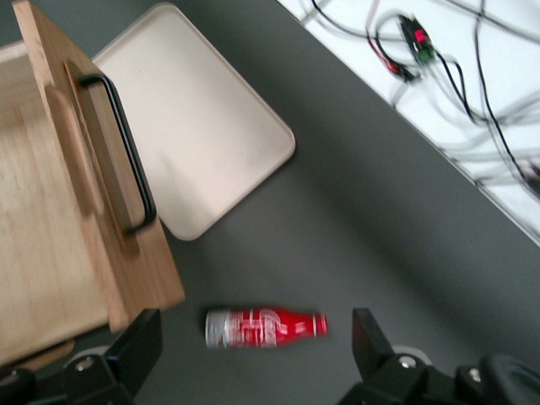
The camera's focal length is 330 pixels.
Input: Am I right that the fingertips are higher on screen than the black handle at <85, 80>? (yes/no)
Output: No
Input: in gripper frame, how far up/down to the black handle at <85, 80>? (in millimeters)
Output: Up: 149 mm
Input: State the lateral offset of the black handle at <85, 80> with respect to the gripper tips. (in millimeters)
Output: Left: 170 mm
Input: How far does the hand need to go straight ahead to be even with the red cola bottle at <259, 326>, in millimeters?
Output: 316 mm
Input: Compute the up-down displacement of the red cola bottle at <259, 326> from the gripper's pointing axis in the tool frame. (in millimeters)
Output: Down: 176 mm
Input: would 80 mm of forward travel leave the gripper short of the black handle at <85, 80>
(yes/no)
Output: Yes
